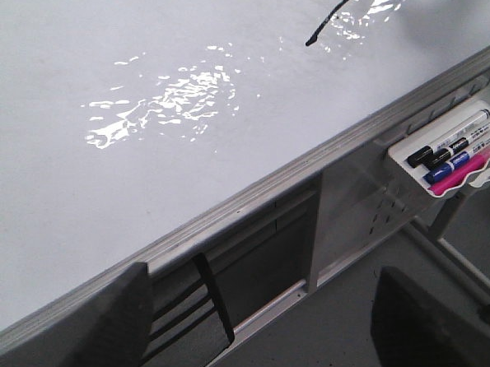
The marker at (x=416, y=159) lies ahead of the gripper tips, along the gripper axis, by 39 centimetres.
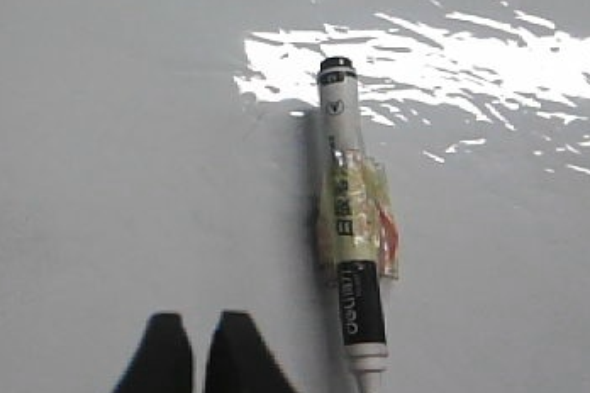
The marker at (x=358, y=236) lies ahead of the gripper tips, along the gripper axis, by 16 centimetres.
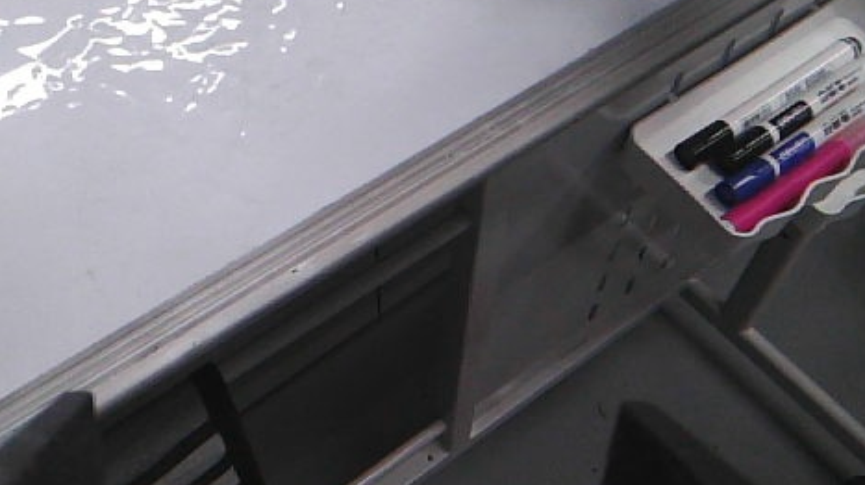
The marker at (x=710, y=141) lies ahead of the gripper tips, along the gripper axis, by 39 centimetres.
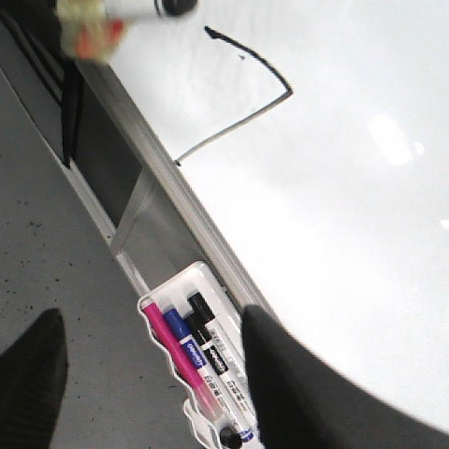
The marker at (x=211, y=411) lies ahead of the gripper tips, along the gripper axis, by 25 centimetres.
